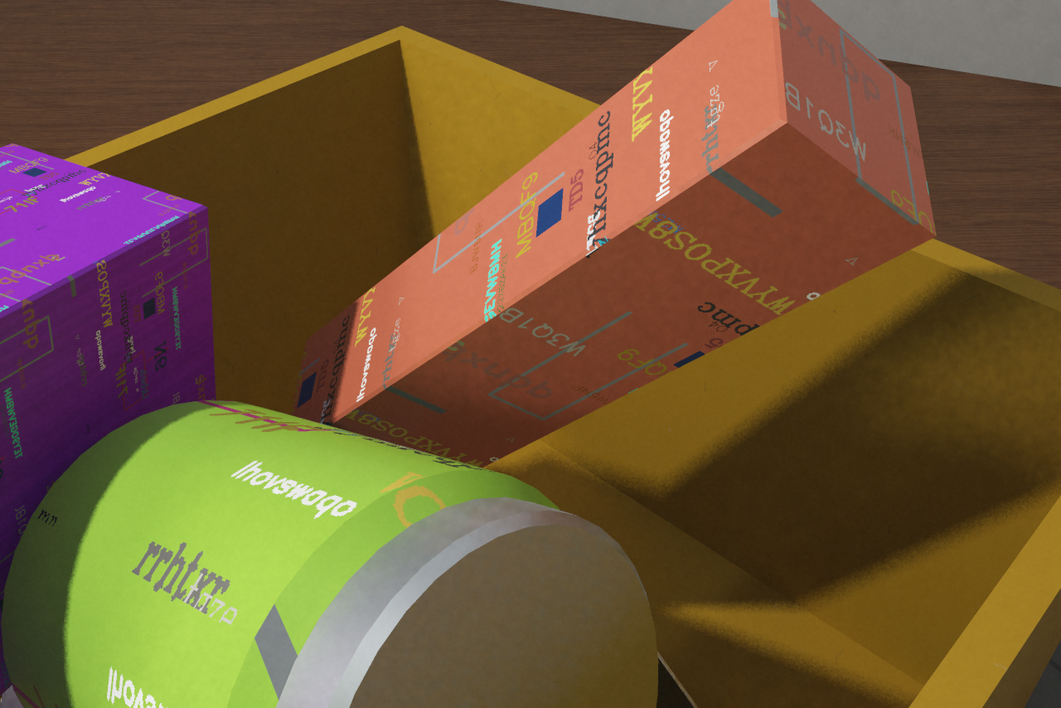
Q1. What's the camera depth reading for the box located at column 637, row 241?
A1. 20.2 cm, roughly.

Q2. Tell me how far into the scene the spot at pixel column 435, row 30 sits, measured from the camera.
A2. I'd say 291.9 cm.

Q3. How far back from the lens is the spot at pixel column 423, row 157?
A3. It's 43.3 cm away.

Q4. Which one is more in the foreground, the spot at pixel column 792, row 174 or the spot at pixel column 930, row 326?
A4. The spot at pixel column 792, row 174 is closest.

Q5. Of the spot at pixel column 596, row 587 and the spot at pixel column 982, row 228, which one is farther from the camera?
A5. My answer is the spot at pixel column 982, row 228.

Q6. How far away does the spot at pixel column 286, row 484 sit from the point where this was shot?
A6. That's 18.9 cm.

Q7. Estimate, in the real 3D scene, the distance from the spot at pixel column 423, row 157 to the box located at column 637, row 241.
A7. Roughly 24.6 cm.

